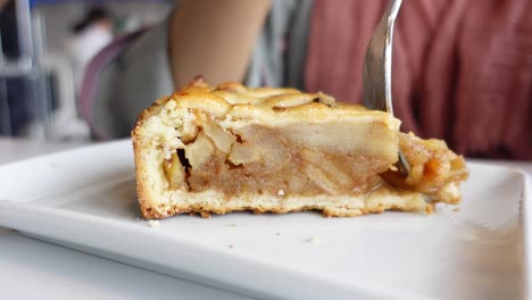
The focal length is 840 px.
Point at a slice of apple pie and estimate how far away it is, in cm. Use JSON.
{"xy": [282, 155], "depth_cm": 30.4}
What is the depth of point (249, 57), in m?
0.425
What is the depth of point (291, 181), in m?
0.305
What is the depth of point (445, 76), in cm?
40.6
